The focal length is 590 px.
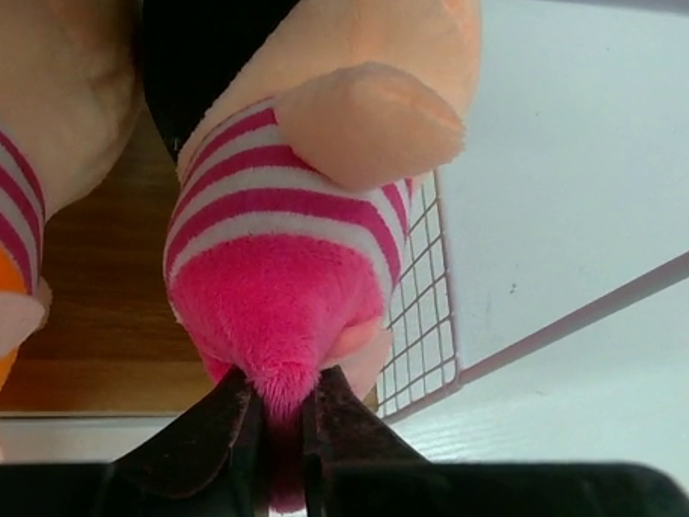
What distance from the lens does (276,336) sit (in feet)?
0.382

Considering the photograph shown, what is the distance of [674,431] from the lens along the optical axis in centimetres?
28.0

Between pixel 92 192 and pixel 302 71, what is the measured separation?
120 millimetres

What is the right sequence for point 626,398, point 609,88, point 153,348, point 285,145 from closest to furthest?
point 285,145, point 153,348, point 626,398, point 609,88

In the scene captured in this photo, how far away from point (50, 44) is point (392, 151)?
0.085 meters

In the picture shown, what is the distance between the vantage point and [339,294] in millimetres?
126

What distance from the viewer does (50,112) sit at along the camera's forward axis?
0.474 feet

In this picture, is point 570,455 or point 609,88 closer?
point 570,455

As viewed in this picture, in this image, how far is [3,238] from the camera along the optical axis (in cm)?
12.7

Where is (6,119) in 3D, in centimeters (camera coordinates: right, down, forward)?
(-8.0, -3.3, 13.7)

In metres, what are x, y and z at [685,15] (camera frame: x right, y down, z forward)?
(0.238, -0.169, 0.432)

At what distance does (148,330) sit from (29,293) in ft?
0.261

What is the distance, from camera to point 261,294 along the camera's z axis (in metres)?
0.120

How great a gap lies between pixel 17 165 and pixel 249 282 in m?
0.068

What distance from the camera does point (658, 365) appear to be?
29.4 centimetres

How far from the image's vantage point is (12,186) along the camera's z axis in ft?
0.439

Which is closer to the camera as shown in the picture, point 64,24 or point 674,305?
point 64,24

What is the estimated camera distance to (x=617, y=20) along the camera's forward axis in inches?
15.92

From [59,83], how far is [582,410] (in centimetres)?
24.5

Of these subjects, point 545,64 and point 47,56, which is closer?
point 47,56

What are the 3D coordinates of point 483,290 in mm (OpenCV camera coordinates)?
(65, 15, 280)

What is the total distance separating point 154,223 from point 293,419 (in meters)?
0.144

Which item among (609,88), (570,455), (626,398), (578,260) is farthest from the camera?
(609,88)
